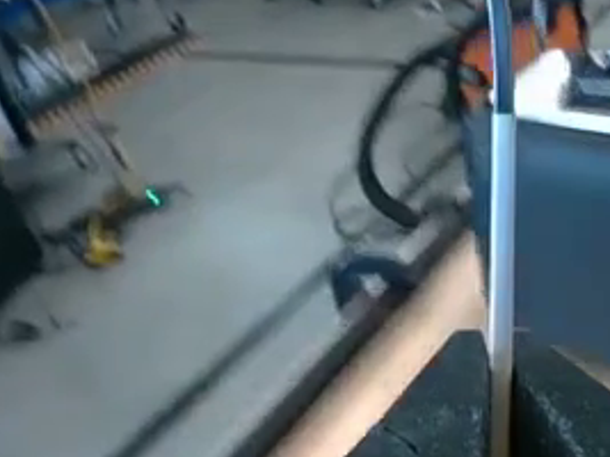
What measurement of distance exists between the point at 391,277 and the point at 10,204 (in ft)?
7.718

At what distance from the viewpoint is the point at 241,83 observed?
13.445ft

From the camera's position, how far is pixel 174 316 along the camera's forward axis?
2338mm

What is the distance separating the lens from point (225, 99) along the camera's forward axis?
3950 mm

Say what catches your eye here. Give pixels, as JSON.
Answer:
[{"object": "orange-handled spoon", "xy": [501, 94]}]

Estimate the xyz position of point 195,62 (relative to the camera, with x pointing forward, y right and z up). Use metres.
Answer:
(4.628, -0.636, 0.998)

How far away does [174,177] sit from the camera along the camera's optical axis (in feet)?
10.751

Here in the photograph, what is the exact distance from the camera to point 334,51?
417.5 cm

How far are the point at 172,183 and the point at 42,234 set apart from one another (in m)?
0.531

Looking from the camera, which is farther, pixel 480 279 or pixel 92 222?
pixel 92 222

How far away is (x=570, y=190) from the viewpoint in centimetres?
41.4

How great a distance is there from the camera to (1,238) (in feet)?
8.712

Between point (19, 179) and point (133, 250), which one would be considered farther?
point (19, 179)

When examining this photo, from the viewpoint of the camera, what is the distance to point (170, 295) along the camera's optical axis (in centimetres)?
244.9

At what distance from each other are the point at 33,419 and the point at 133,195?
1.232 m

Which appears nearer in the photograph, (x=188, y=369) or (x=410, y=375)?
(x=410, y=375)

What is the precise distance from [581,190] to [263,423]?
0.881 ft

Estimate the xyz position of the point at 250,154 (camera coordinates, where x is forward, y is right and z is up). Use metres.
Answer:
(3.262, -0.220, 0.318)
